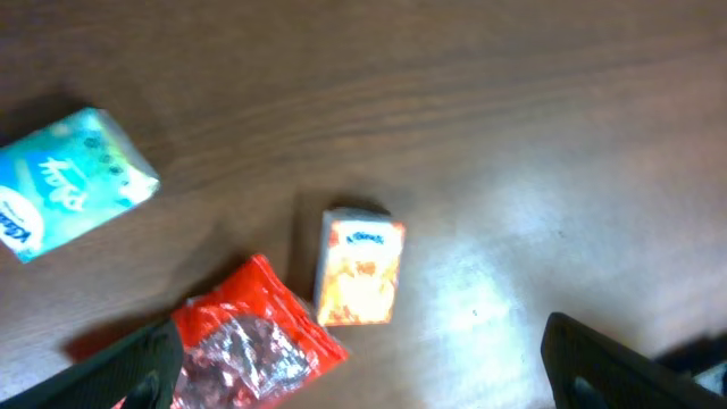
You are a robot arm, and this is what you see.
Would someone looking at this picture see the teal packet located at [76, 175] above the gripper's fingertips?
Yes.

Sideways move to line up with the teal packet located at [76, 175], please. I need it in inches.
From here, 5.7 in left.

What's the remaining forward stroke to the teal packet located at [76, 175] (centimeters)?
Something like 10.1 cm.

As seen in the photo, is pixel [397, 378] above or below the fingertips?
Pixel [397, 378] appears below the fingertips in the photo.

